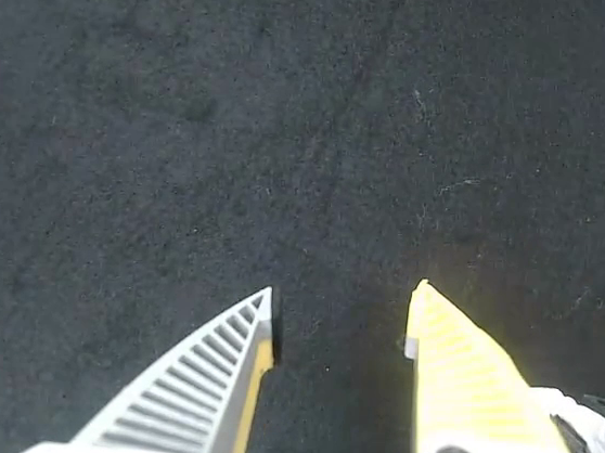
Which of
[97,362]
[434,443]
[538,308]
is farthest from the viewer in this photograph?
[538,308]

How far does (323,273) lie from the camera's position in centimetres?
20.0

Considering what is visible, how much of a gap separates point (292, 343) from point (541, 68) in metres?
0.178

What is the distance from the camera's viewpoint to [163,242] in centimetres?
19.7

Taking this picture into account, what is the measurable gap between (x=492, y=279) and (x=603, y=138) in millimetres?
93

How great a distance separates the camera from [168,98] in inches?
8.43

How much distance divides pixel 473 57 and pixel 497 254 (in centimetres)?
9.7

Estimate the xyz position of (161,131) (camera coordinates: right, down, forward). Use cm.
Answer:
(-6.0, -4.0, 21.0)

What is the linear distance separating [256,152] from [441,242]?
0.088m

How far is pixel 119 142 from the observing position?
20.6 cm

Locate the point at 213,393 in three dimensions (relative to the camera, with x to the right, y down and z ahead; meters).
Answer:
(-0.016, 0.031, 0.090)

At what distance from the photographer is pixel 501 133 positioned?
0.748 ft

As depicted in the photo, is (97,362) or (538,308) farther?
(538,308)

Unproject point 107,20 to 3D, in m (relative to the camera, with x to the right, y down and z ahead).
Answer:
(-0.087, -0.092, 0.221)

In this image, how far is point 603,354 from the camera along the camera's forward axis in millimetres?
204

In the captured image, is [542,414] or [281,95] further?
[281,95]

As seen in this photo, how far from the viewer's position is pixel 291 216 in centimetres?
20.5

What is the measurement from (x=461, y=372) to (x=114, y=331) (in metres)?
0.136

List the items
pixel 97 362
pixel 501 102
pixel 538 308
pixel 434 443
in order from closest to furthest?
1. pixel 434 443
2. pixel 97 362
3. pixel 538 308
4. pixel 501 102

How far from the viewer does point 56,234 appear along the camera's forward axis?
0.193 m

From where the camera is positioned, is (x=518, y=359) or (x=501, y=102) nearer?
(x=518, y=359)

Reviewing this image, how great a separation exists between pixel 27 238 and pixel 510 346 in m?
0.195

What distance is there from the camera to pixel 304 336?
19.2 centimetres
